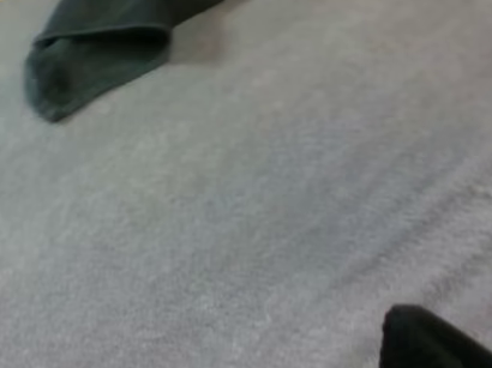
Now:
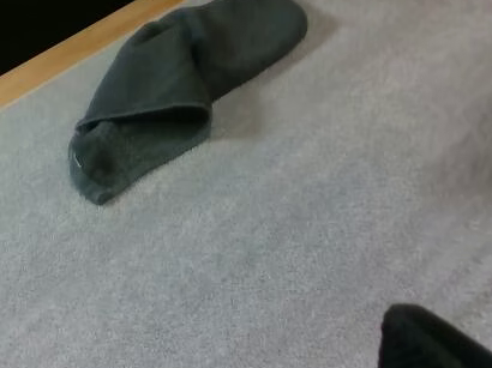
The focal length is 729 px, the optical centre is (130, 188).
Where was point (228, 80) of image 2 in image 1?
[191, 5]
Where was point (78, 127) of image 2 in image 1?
[35, 43]
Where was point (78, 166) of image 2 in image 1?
[33, 82]
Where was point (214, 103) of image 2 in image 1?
[175, 27]
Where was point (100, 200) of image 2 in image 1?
[54, 118]
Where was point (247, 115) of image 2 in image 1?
[208, 42]
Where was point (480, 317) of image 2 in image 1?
[417, 243]
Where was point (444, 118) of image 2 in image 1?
[401, 54]
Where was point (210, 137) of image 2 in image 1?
[169, 60]
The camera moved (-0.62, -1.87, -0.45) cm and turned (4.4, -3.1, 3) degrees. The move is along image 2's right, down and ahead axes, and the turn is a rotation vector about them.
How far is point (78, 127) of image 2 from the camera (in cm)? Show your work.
Same point in image 1: (35, 43)
Lens distortion: small
With the camera's turn undone = (35, 43) rotated by (-4.4, 3.1, -3) degrees = (70, 105)
Disparity in y = 105 - 127 = -22 px
Pixels from centre = 105 - 188 = -83 px
Depth = (focal length * move down - pixels from centre * move ahead) / disparity = (729 * (-1.87) - (-83) * (-0.45)) / (-22) = (-1363.23 - 37.35) / (-22) = -1400.58 / (-22) = 63.7 cm
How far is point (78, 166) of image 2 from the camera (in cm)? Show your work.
Same point in image 1: (33, 82)
Lens distortion: small
With the camera's turn undone = (33, 82) rotated by (-4.4, 3.1, -3) degrees = (70, 143)
Disparity in y = 143 - 166 = -23 px
Pixels from centre = 143 - 188 = -45 px
Depth = (focal length * move down - pixels from centre * move ahead) / disparity = (729 * (-1.87) - (-45) * (-0.45)) / (-23) = (-1363.23 - 20.25) / (-23) = -1383.48 / (-23) = 60.2 cm
